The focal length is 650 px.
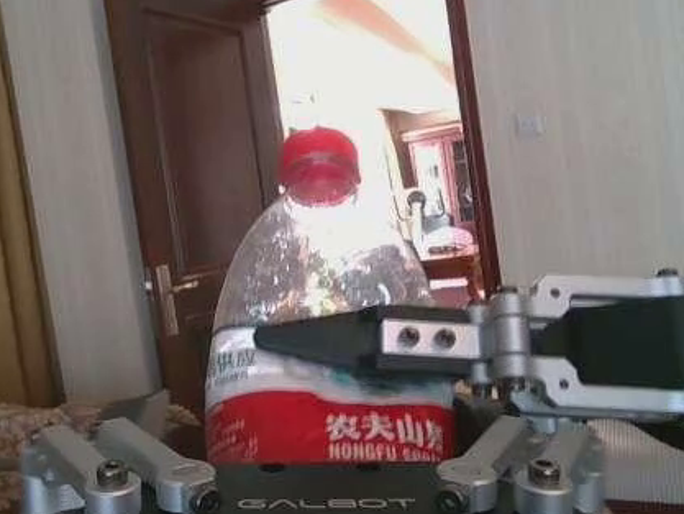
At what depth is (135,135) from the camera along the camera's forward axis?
6.753 ft

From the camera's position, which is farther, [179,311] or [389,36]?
[389,36]

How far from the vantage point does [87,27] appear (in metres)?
2.115

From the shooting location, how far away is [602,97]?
2270 mm

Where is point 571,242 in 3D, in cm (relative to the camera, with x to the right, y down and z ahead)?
(79.7, -5.2, 235.6)

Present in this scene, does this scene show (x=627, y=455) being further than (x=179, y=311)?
No

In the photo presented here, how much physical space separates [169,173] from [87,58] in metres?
0.480

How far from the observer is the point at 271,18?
272.8 centimetres

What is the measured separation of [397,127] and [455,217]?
16.79 inches

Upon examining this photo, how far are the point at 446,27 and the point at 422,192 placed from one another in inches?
24.73

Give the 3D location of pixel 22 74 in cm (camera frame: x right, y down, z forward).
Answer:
(-116.8, -66.7, 224.4)

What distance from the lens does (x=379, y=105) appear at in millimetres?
2634

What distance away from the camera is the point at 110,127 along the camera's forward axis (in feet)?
6.962

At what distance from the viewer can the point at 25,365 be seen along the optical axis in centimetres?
264.6

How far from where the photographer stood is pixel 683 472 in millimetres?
1659

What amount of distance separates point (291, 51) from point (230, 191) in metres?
0.718

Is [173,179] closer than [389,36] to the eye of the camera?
Yes
